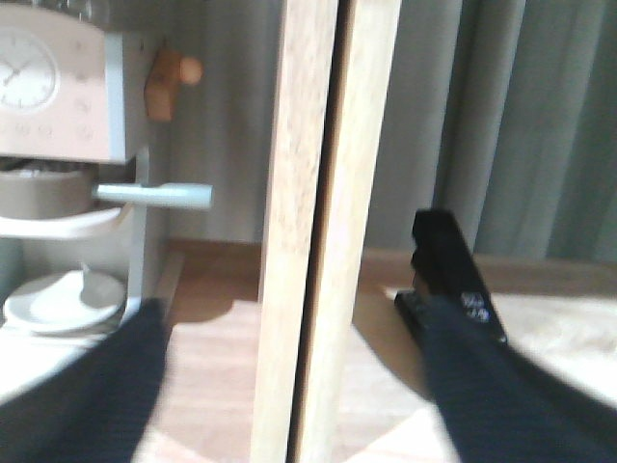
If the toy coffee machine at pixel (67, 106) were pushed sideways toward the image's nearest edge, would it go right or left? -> left
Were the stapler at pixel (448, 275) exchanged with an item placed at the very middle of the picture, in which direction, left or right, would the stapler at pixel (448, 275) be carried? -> left
